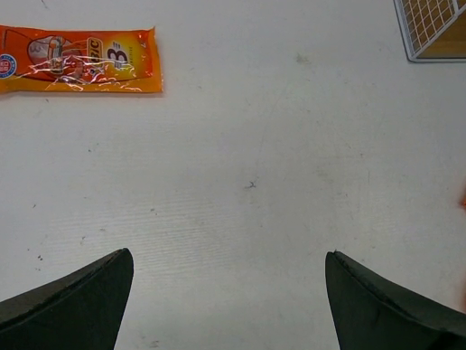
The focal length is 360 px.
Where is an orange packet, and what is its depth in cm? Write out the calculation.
Location: (4, 58)
Edge pixels: (59, 90), (63, 30)
Span in the image = sqrt((63 - 59)**2 + (90 - 30)**2) = 60 px
Real span ~ 6.1 cm
Depth = focal length * real span / span in the image = 360 * 6.1 / 60 = 36.6 cm
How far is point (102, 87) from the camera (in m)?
0.361
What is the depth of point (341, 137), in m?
0.413
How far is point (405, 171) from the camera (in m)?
0.418
